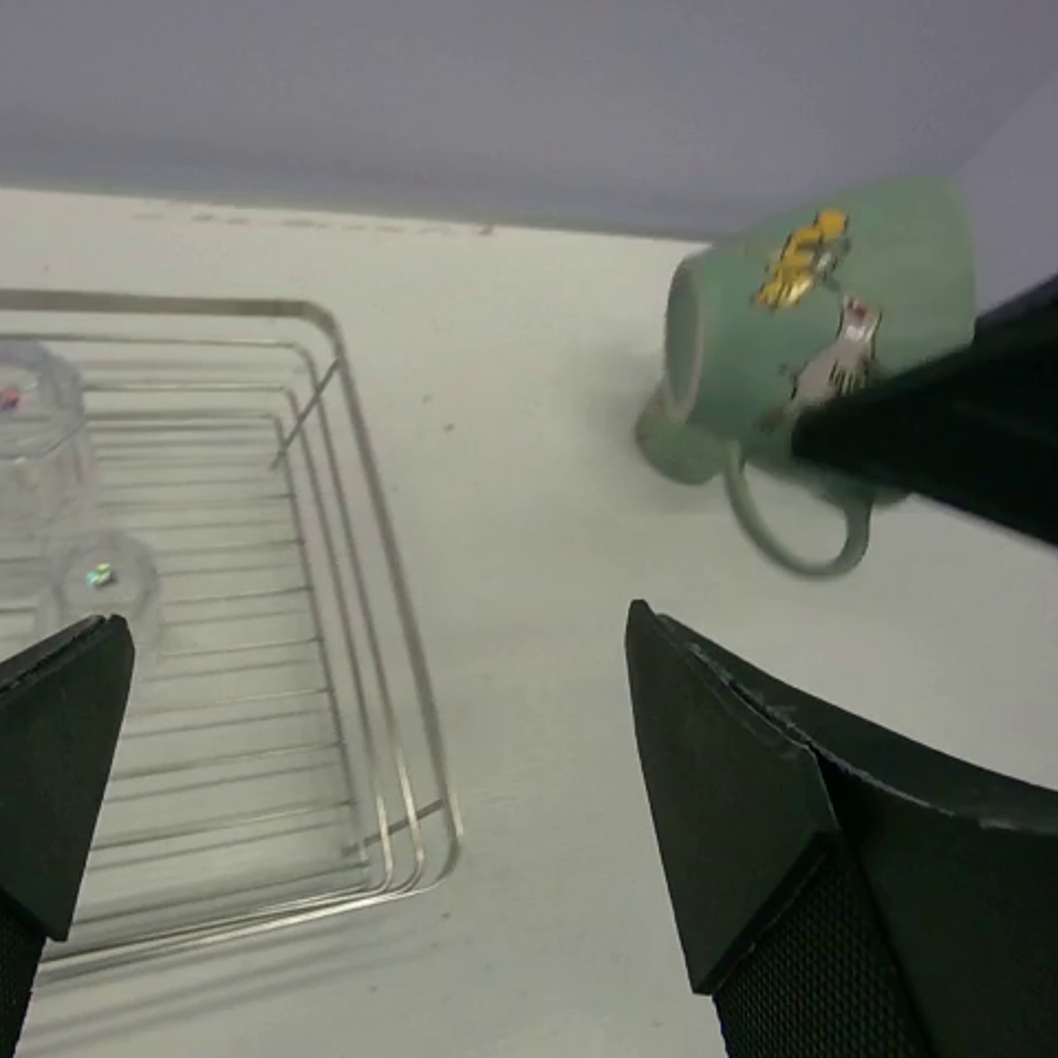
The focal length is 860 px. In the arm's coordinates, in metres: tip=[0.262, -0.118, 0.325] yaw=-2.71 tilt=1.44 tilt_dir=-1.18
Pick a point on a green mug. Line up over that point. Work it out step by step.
Green mug: pixel (847, 292)
Where the gripper would land: (206, 952)
Error right in the image ~ 0.111 m
Error up in the image ~ 0.105 m
Image right, in the arm's axes = (cos(yaw), sin(yaw)) = (cos(-2.71), sin(-2.71)) = (-0.908, -0.418)
Image up, in the arm's axes = (-sin(yaw), cos(yaw)) = (0.418, -0.908)
Move = error right * image right + error up * image up = 0.111 * (-0.908, -0.418) + 0.105 * (0.418, -0.908) = (-0.057, -0.142) m
New position = tip + move = (0.262, -0.118) + (-0.057, -0.142) = (0.205, -0.260) m
Length of the move = sqrt((-0.057)**2 + (-0.142)**2) = 0.153 m
Lined up before moving (within 0.02 m)? 0.153 >= 0.02, so no
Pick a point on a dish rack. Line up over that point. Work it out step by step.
Dish rack: pixel (278, 794)
Where the gripper would land: (206, 952)
Error right in the image ~ 0.026 m
Error up in the image ~ 0.075 m
Image right, in the arm's axes = (cos(yaw), sin(yaw)) = (cos(-2.71), sin(-2.71)) = (-0.908, -0.418)
Image up, in the arm's axes = (-sin(yaw), cos(yaw)) = (0.418, -0.908)
Move = error right * image right + error up * image up = 0.026 * (-0.908, -0.418) + 0.075 * (0.418, -0.908) = (0.008, -0.079) m
New position = tip + move = (0.262, -0.118) + (0.008, -0.079) = (0.270, -0.197) m
Length of the move = sqrt(0.008**2 + (-0.079)**2) = 0.079 m
Lined up before moving (within 0.02 m)? 0.079 >= 0.02, so no
